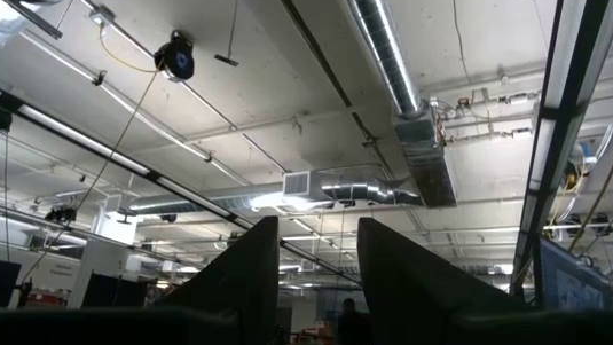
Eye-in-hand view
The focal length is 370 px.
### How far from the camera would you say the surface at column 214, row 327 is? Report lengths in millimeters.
44 millimeters.

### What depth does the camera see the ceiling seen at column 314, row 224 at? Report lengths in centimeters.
519.5 centimeters.

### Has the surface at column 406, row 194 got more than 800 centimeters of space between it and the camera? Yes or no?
No.

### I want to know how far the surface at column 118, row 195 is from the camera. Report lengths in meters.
4.810 meters.

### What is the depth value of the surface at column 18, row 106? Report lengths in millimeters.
2099 millimeters.

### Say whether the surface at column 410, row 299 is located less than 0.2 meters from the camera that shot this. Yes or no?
Yes.

